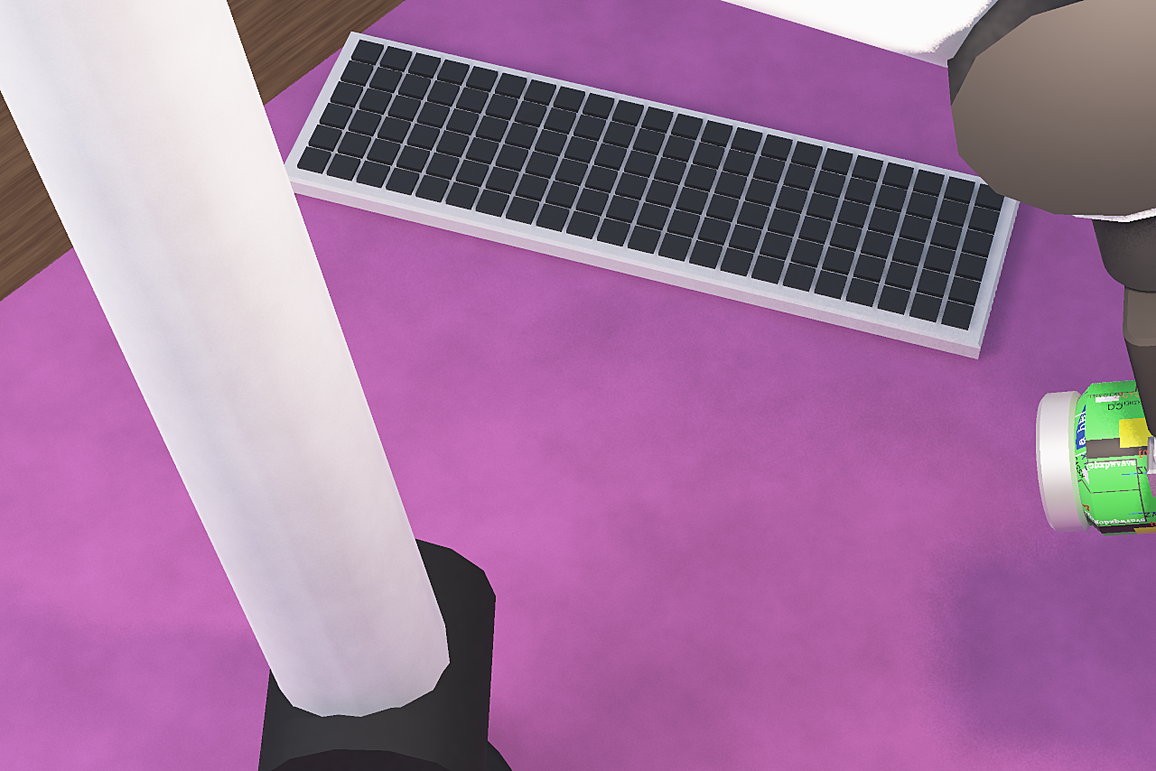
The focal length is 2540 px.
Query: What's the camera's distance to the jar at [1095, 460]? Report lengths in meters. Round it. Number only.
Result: 1.0
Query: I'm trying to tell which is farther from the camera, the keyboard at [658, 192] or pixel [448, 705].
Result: keyboard at [658, 192]
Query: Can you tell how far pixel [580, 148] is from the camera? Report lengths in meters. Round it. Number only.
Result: 1.6
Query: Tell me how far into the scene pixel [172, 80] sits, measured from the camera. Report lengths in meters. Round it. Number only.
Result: 0.8
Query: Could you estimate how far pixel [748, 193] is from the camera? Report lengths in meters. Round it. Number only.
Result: 1.5
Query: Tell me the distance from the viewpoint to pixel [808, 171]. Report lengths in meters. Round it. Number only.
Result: 1.5
